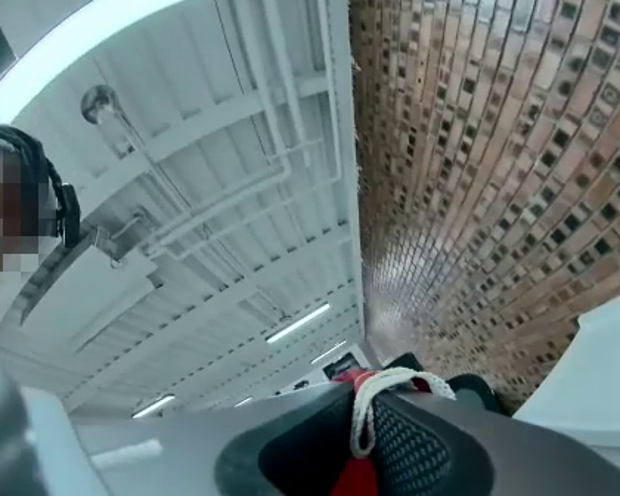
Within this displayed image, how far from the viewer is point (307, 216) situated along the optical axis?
2.563m

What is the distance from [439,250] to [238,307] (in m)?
2.774

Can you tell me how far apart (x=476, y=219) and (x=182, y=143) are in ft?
5.514

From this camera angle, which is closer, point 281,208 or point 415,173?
point 415,173

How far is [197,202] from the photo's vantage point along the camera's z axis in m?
1.834

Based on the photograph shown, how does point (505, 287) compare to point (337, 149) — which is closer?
point (505, 287)

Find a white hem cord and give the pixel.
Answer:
(362,397)

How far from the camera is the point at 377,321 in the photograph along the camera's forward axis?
3788mm

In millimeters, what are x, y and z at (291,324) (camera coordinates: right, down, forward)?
(-315, 1172, 3404)

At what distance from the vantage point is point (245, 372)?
15.759 ft

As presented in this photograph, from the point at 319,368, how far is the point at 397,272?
549.8 centimetres

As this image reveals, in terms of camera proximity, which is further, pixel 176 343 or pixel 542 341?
pixel 176 343

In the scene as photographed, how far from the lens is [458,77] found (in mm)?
588

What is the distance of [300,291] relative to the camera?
363.3 centimetres

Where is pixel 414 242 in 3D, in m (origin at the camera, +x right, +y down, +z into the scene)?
(0.706, -0.048, 1.419)

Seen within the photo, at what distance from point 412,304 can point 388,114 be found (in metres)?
1.639

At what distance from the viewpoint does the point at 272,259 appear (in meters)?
2.804

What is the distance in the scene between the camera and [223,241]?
227.6cm
